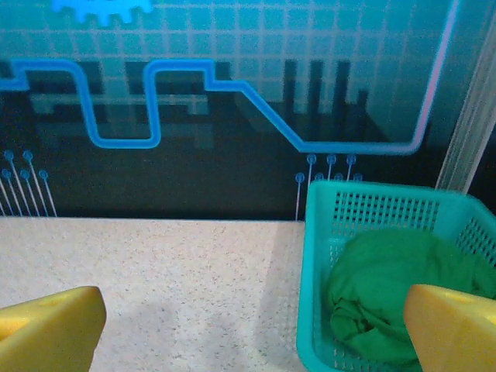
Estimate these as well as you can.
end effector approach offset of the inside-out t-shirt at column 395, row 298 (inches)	7
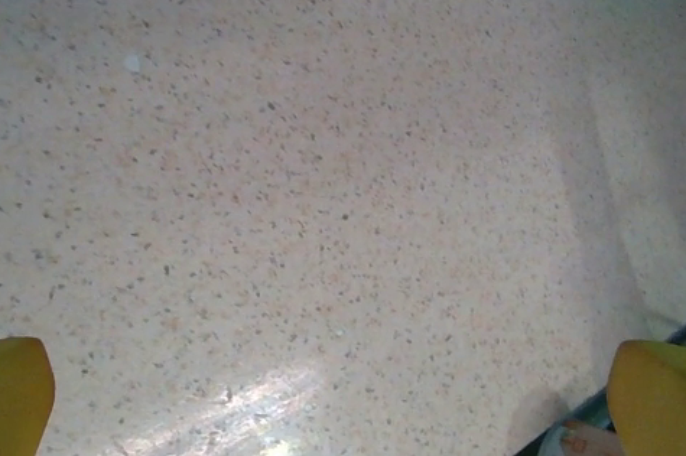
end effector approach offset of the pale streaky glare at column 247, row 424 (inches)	4
